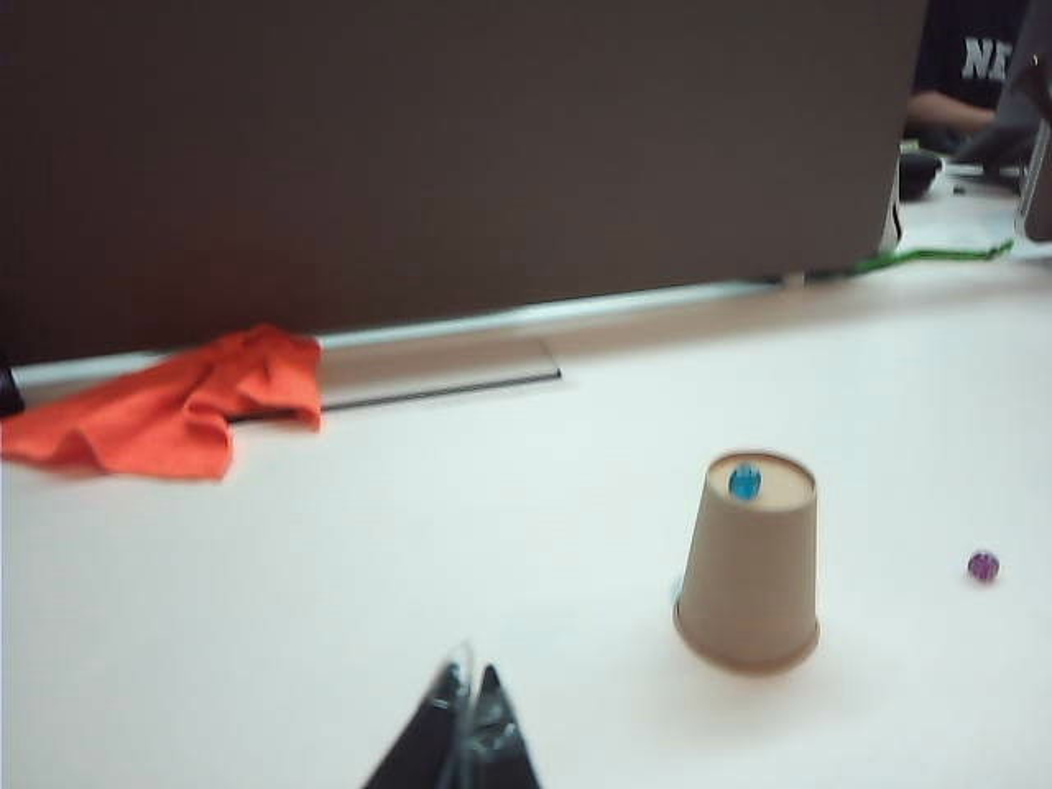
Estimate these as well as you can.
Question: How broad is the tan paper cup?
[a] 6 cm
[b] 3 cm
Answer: [a] 6 cm

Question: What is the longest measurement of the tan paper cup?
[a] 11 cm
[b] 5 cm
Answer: [a] 11 cm

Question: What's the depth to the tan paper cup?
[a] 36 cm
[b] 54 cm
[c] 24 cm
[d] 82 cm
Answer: [a] 36 cm

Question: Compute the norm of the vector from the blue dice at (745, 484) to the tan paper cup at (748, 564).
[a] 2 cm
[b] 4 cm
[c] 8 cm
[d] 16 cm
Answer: [b] 4 cm

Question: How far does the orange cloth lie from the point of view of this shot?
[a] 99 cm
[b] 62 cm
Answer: [b] 62 cm

